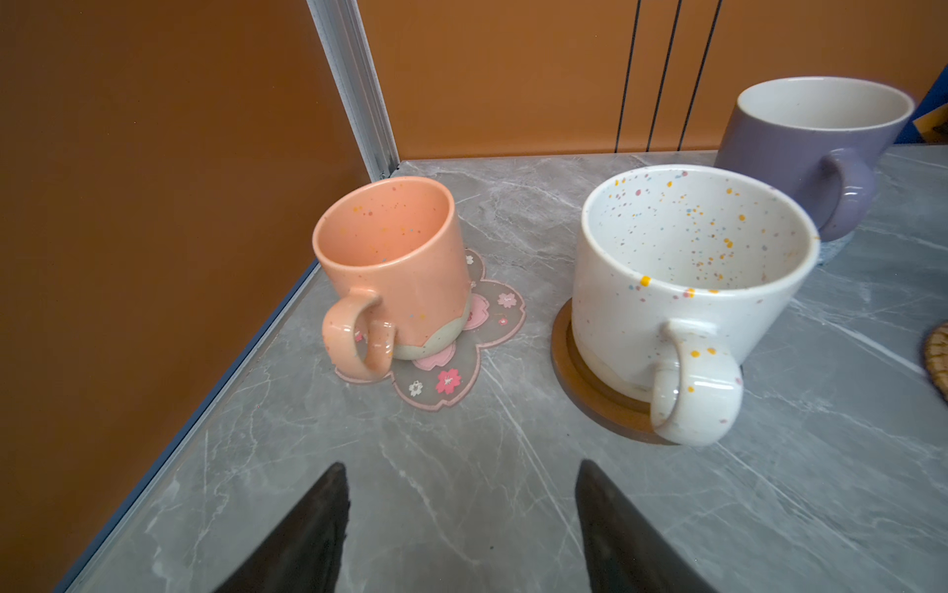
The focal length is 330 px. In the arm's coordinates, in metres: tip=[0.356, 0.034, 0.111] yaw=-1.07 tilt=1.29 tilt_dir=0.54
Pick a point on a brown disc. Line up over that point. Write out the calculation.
Brown disc: pixel (569, 369)
Spot straight below the gripper: (487, 562)
Offset right in the image: about 0.058 m
Offset up in the image: about 0.088 m
Image right, in the arm's axes = (cos(yaw), sin(yaw)) = (cos(-1.07), sin(-1.07)) = (0.480, -0.877)
Image up, in the arm's axes = (-sin(yaw), cos(yaw)) = (0.877, 0.480)
Move = offset right * image right + offset up * image up = 0.058 * (0.480, -0.877) + 0.088 * (0.877, 0.480) = (0.105, -0.009) m
Goal = tip + move = (0.356, 0.034) + (0.105, -0.009) = (0.461, 0.025) m
Distance to move = sqrt(0.105^2 + (-0.009)^2) = 0.105 m
Lined up before moving (within 0.02 m)? 0.105 >= 0.02, so no
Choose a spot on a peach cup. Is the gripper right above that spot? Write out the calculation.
Peach cup: pixel (390, 267)
Spot straight below the gripper: (487, 562)
Offset right in the image: about -0.037 m
Offset up in the image: about 0.103 m
Image right, in the arm's axes = (cos(yaw), sin(yaw)) = (cos(-1.07), sin(-1.07)) = (0.480, -0.877)
Image up, in the arm's axes = (-sin(yaw), cos(yaw)) = (0.877, 0.480)
Move = offset right * image right + offset up * image up = -0.037 * (0.480, -0.877) + 0.103 * (0.877, 0.480) = (0.073, 0.082) m
Goal = tip + move = (0.356, 0.034) + (0.073, 0.082) = (0.429, 0.116) m
Distance to move = sqrt(0.073^2 + 0.082^2) = 0.110 m
Lined up (within 0.02 m)? 0.110 >= 0.02, so no
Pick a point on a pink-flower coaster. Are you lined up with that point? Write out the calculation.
Pink-flower coaster: pixel (451, 369)
Spot straight below the gripper: (487, 562)
Offset right in the image: about -0.019 m
Offset up in the image: about 0.103 m
Image right, in the arm's axes = (cos(yaw), sin(yaw)) = (cos(-1.07), sin(-1.07)) = (0.480, -0.877)
Image up, in the arm's axes = (-sin(yaw), cos(yaw)) = (0.877, 0.480)
Move = offset right * image right + offset up * image up = -0.019 * (0.480, -0.877) + 0.103 * (0.877, 0.480) = (0.081, 0.066) m
Goal = tip + move = (0.356, 0.034) + (0.081, 0.066) = (0.437, 0.100) m
Distance to move = sqrt(0.081^2 + 0.066^2) = 0.104 m
Lined up (within 0.02 m)? 0.104 >= 0.02, so no
